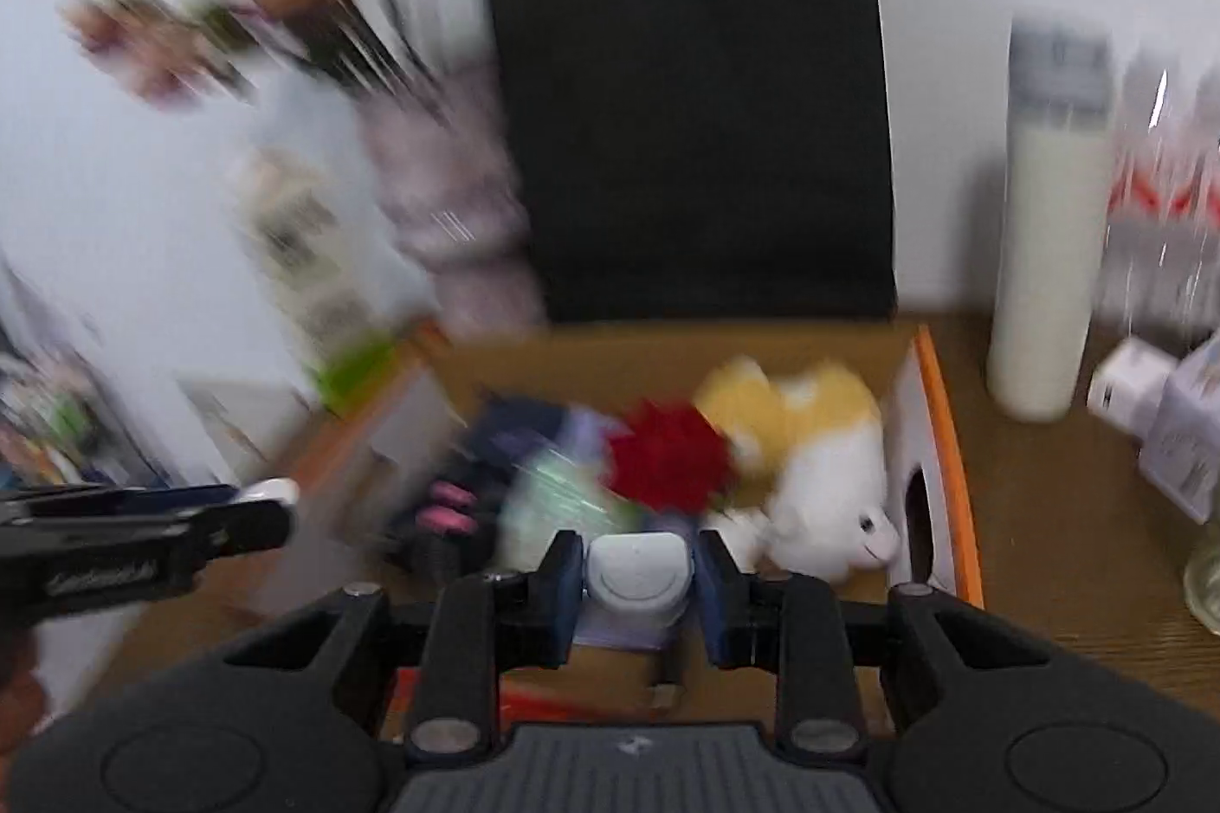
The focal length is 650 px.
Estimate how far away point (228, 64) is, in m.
0.36
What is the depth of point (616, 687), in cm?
26.9
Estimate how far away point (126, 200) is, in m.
0.78
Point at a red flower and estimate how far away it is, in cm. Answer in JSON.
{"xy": [668, 456], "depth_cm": 29.0}
